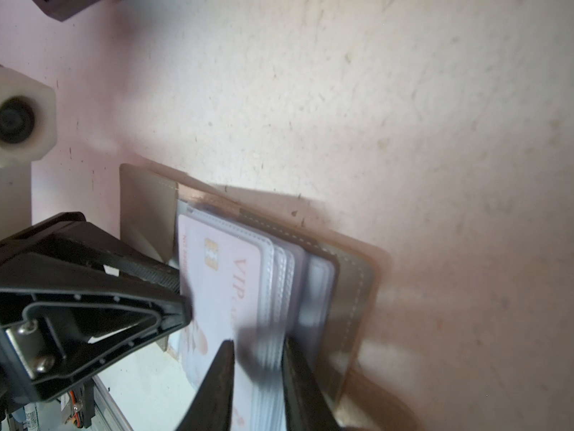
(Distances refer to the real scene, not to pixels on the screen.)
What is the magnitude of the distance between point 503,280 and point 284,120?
0.250 ft

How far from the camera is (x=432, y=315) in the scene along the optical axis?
77 mm

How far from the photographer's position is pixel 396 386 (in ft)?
0.28

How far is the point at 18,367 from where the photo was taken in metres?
0.09

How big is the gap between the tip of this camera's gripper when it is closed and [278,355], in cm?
0.8

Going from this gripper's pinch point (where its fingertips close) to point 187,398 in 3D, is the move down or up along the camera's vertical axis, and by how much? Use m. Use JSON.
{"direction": "down", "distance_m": 0.066}

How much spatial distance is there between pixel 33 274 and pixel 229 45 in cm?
12.3

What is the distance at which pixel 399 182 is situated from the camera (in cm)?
7.5

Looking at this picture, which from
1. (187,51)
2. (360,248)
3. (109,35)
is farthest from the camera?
(109,35)

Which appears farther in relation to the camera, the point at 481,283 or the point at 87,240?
the point at 87,240

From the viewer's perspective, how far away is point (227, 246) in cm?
9.4

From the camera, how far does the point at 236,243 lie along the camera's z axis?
0.300 ft

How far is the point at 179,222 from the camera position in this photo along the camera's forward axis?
0.11 meters

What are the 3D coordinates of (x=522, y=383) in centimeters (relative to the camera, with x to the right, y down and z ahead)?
(5.9, 4.0, 6.9)

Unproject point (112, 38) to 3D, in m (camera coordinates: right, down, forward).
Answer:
(-0.114, -0.108, 0.143)

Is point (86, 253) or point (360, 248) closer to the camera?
point (360, 248)

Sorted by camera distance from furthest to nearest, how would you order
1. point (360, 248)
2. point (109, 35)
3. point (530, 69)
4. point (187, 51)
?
point (109, 35), point (187, 51), point (360, 248), point (530, 69)

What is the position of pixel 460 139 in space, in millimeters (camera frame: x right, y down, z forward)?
(43, -18, 67)

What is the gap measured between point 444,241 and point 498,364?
0.03 m

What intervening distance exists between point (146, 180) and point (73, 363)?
0.09 metres

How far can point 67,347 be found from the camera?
0.10 meters

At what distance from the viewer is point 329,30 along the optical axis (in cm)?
7.7

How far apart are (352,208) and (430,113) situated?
0.03 metres

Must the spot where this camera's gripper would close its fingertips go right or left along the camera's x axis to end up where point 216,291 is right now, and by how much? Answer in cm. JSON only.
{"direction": "left", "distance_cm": 1.9}

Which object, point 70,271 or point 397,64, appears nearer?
point 397,64

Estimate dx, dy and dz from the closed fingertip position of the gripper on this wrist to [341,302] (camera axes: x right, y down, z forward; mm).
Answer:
(31, -21, -5)

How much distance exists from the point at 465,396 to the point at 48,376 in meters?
0.16
